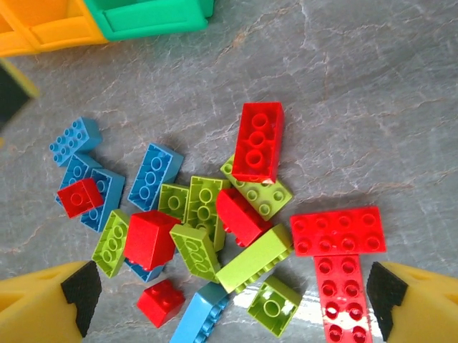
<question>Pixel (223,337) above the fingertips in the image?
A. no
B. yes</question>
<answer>A.</answer>
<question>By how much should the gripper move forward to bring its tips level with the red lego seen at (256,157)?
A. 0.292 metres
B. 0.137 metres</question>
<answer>B.</answer>
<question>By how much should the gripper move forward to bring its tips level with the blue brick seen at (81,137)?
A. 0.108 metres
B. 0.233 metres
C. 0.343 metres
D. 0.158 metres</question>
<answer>B.</answer>
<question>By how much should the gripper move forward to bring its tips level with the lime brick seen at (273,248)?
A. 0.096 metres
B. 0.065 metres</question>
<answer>A.</answer>
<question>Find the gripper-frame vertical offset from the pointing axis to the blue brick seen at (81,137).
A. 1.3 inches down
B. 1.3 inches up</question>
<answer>A.</answer>
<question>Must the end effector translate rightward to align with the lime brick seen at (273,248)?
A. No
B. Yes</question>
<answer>B.</answer>
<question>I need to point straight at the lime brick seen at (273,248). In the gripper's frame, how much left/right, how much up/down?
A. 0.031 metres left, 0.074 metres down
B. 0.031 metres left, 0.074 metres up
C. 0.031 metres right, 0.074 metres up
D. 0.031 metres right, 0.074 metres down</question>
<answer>D.</answer>
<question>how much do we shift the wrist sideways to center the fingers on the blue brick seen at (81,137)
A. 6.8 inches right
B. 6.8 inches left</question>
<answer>B.</answer>
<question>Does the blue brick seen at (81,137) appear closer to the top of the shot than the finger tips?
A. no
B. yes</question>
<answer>B.</answer>
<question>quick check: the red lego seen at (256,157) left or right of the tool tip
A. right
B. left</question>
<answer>A.</answer>
